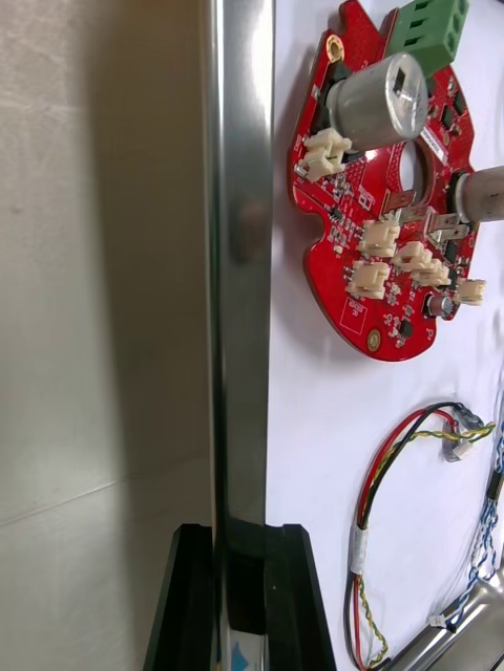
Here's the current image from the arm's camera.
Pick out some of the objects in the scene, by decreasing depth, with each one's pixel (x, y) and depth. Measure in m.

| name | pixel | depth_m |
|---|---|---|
| red circuit board | [397, 326] | 0.153 |
| shiny metal part | [415, 213] | 0.150 |
| shiny metal part | [395, 201] | 0.141 |
| shiny metal part | [300, 171] | 0.115 |

